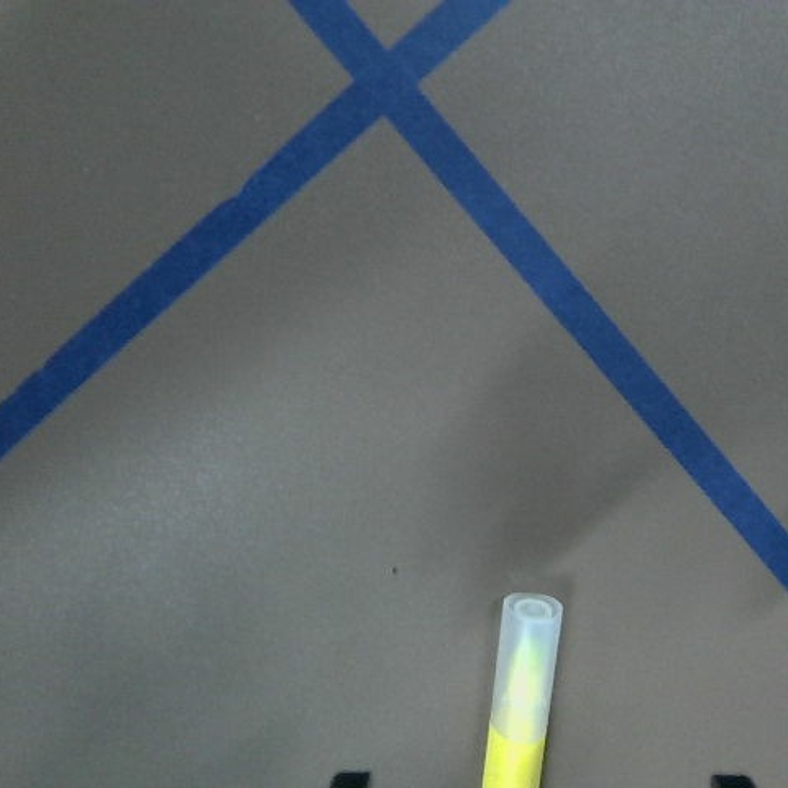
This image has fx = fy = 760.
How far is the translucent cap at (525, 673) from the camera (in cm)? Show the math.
Physical size ~ 3.9 cm
Edge pixels: (518, 741), (534, 594)
Size in pixels = sqrt((534 - 518)**2 + (741 - 594)**2) = 148 px
Depth = focal length * physical size / size in pixels = 760 * 3.9 / 148 = 20.0 cm
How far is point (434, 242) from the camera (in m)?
0.186
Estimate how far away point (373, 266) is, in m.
0.187
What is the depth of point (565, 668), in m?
0.211
